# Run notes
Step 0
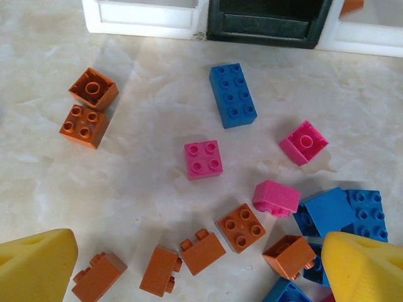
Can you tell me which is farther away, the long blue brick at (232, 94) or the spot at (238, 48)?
the spot at (238, 48)
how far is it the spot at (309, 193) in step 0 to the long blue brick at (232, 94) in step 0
about 12.6 centimetres
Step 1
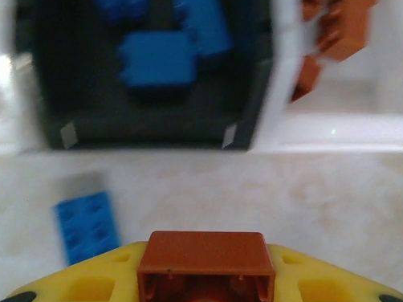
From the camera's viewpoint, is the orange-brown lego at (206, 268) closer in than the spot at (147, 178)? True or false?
true
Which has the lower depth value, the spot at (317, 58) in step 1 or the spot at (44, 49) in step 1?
the spot at (44, 49) in step 1
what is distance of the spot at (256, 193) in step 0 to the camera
about 23.7 centimetres
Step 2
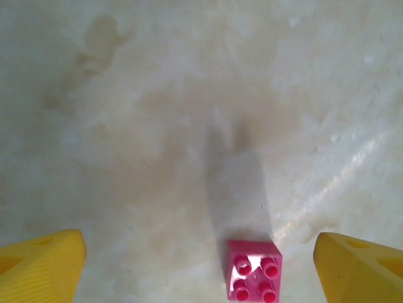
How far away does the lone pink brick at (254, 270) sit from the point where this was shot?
about 15.1 centimetres
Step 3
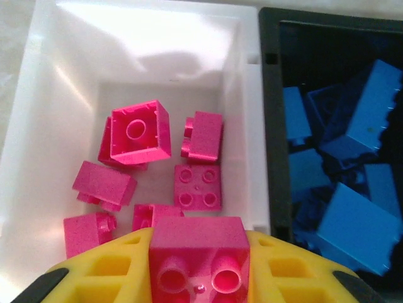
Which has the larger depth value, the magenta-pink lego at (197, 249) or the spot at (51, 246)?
the spot at (51, 246)
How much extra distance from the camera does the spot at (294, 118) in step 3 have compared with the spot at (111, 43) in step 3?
about 2.4 centimetres
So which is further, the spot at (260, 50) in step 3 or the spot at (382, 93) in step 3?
the spot at (382, 93) in step 3
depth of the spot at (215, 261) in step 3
about 7.0 centimetres
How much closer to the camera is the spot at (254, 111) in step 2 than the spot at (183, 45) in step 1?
2.5 centimetres
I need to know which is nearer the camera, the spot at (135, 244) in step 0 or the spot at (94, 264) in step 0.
the spot at (94, 264) in step 0
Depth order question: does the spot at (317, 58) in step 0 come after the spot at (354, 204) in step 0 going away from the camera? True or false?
true
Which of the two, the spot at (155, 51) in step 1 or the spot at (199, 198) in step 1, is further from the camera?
the spot at (199, 198) in step 1
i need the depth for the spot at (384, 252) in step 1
about 23.3 centimetres
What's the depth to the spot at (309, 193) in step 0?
about 25.0 centimetres
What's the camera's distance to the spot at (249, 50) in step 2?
about 16.3 centimetres
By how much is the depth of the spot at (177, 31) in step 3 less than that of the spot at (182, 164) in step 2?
2.6 centimetres
